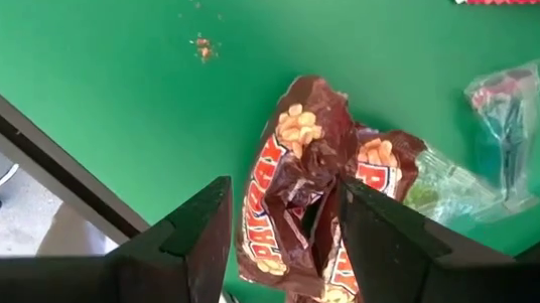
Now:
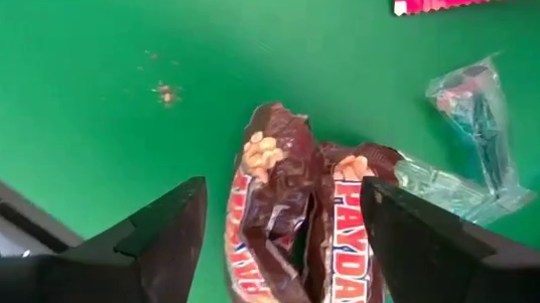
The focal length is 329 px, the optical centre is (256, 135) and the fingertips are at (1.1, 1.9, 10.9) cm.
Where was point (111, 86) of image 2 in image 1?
[148, 30]
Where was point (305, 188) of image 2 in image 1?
[334, 168]
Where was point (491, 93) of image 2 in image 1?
[528, 99]
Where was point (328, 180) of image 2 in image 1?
[352, 161]
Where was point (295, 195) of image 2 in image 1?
[323, 173]
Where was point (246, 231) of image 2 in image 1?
[267, 199]
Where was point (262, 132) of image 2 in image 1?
[302, 106]
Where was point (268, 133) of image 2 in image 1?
[308, 108]
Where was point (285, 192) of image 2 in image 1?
[315, 169]
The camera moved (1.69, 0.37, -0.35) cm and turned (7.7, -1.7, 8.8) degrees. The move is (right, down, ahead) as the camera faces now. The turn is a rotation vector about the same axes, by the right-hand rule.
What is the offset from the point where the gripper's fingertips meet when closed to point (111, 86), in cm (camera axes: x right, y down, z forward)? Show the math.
Match in image 1: (148, 30)
Lens distortion: small
Corrected for the turn = (148, 30) rotated by (-7.7, 1.7, -8.8) degrees = (151, 94)
Parallax in x = 151 - 111 = 40 px
Pixels from centre = 151 - 256 = -105 px
Depth = (focal length * move right - pixels from centre * move ahead) / parallax = (329 * 1.69 - (-105) * (-0.35)) / 40 = (556.01 - 36.75) / 40 = 519.26 / 40 = 13.0 cm
Right of the camera = (x - centre x) * depth / focal length = (111 - 256) * 13.0 / 329 = -5.7 cm
Down from the camera = (y - centre y) * depth / focal length = (86 - 135) * 13.0 / 329 = -1.9 cm
Offset = (right, down, depth) - fingertips = (-5.7, -1.9, 13.0) - (1.1, 1.9, 10.9) = (-6.8, -3.8, 2.1) cm
Between the fingers? no
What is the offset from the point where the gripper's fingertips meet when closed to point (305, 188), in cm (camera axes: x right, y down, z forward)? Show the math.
Match in image 1: (334, 168)
Lens distortion: small
Corrected for the turn = (334, 168) rotated by (-7.7, 1.7, -8.8) degrees = (354, 200)
Parallax in x = 354 - 305 = 49 px
Pixels from centre = 354 - 256 = 98 px
Depth = (focal length * move right - pixels from centre * move ahead) / parallax = (329 * 1.69 - 98 * (-0.35)) / 49 = (556.01 - (-34.3)) / 49 = 590.31 / 49 = 12.0 cm
Right of the camera = (x - centre x) * depth / focal length = (305 - 256) * 12.0 / 329 = 1.8 cm
Down from the camera = (y - centre y) * depth / focal length = (188 - 135) * 12.0 / 329 = 1.9 cm
Offset = (right, down, depth) - fingertips = (1.8, 1.9, 12.0) - (1.1, 1.9, 10.9) = (0.7, 0.0, 1.1) cm
Between the fingers? maybe
